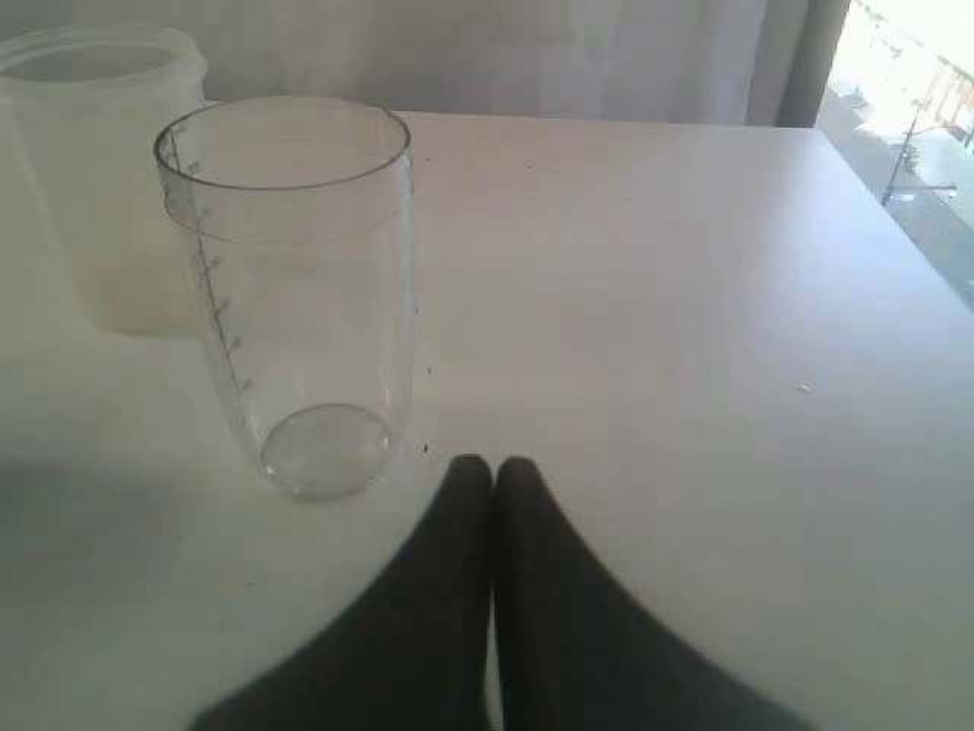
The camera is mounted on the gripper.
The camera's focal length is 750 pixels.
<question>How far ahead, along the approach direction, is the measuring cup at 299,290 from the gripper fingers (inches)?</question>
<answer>Around 5.9 inches forward.</answer>
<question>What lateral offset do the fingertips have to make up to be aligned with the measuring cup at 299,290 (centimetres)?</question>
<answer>About 6.5 centimetres left, I think.</answer>
